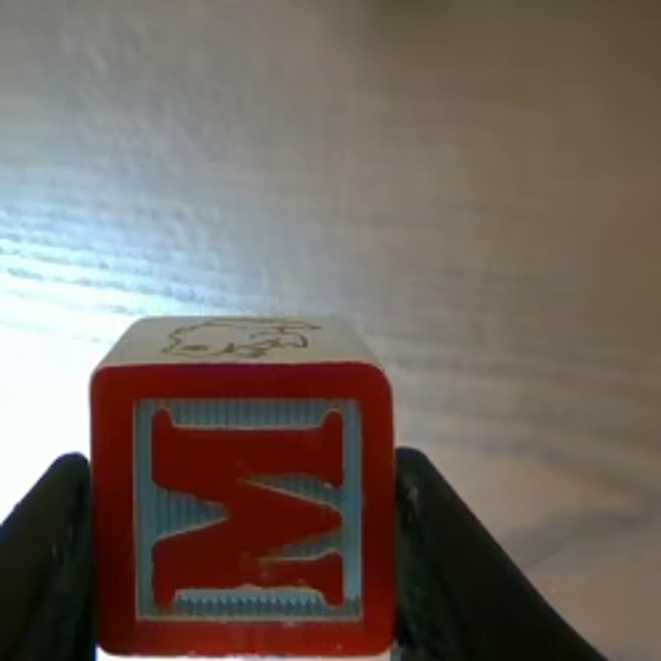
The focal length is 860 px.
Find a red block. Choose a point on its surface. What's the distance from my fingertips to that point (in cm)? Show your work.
Where the fingertips would meet: pixel (226, 527), depth ≈ 9.5 cm
Red block: pixel (245, 431), depth ≈ 8.4 cm
Forward = object depth − fingertip depth = 8.4 − 9.5 = -1.1 cm
Right of the fingertips ≈ 0.2 cm
Down from the fingertips ≈ -1.3 cm
Distance = √(forward² + right² + down²) = √((-1.1)² + 0.2² + (-1.3)²) = 1.7 cm
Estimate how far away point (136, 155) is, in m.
0.215
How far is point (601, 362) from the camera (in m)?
0.223
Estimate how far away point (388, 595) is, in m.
0.084
